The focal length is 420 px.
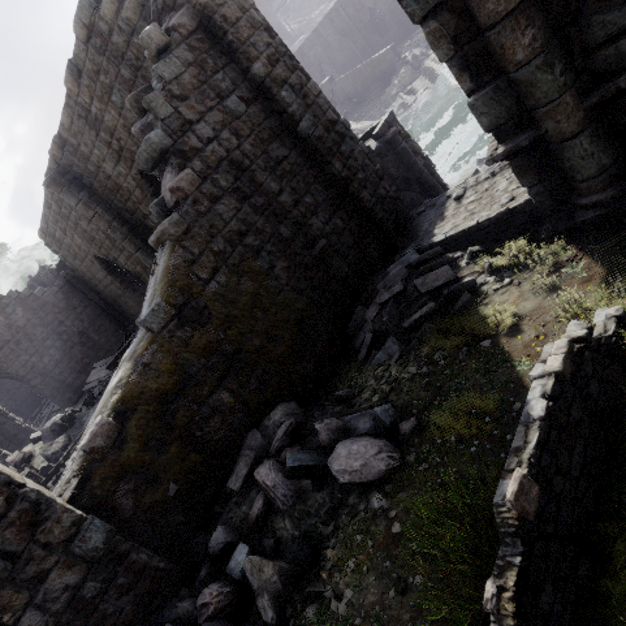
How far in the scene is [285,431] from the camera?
6.76 meters

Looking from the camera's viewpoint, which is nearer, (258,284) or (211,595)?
(211,595)

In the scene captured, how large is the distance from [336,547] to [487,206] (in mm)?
7092

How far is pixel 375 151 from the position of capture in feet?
37.2

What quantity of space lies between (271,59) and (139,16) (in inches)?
123

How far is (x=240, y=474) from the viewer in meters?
6.40

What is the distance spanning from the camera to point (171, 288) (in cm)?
720

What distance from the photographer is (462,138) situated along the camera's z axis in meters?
23.6

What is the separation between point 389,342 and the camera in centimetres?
786

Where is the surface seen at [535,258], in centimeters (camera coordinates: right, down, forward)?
(373, -89, 715)

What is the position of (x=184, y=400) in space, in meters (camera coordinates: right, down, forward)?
(-2.15, 1.47, 6.80)

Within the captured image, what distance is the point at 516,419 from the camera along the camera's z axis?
490 centimetres

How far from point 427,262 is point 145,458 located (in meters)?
6.56

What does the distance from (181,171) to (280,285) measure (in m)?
2.82

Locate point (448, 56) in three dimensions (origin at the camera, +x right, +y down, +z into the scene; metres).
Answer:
(1.96, -3.71, 6.36)

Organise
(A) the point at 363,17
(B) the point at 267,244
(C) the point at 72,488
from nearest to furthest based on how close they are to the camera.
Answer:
(C) the point at 72,488 → (B) the point at 267,244 → (A) the point at 363,17

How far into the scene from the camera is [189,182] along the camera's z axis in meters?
7.82

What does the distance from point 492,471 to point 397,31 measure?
163 ft

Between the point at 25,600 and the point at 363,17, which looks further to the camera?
the point at 363,17

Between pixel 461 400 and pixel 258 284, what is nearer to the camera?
pixel 461 400

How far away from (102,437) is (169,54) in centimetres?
708

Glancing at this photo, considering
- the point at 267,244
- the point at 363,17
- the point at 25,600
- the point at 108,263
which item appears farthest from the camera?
the point at 363,17

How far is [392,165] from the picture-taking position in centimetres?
1161
